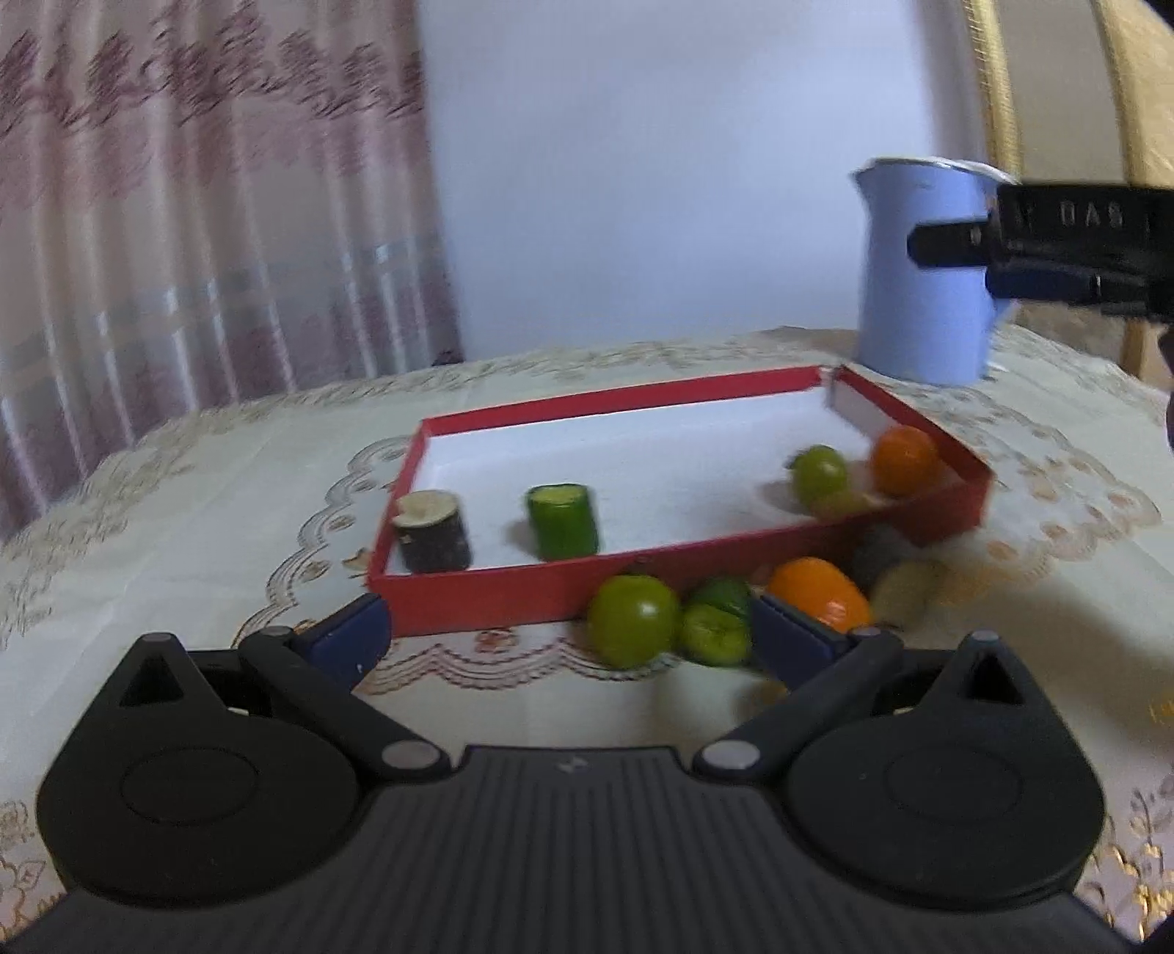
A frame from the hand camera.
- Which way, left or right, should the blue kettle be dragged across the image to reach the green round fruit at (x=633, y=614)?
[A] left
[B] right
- [A]
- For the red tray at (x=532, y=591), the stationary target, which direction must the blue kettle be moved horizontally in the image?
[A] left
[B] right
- [A]
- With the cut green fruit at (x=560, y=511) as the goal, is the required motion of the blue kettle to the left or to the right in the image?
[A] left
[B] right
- [A]
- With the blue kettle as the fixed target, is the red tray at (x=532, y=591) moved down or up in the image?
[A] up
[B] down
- [A]
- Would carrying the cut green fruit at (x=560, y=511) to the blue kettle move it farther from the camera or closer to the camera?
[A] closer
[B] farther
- [B]
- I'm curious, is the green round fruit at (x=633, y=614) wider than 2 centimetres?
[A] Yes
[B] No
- [A]
